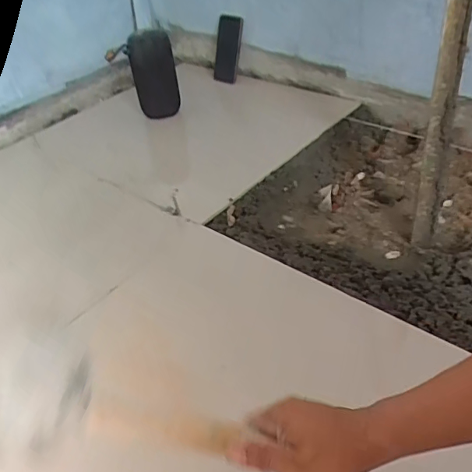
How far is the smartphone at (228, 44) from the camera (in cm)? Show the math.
Edges: (231, 15), (223, 82)
Physical size across the view ~ 16.8 cm
Apparent size = sqrt((231 - 223)**2 + (82 - 15)**2) = 67 px
Focal length ~ 480 px
Distance from the camera = focal length * physical size / apparent size = 480 * 16.8 / 67 = 120.4 cm
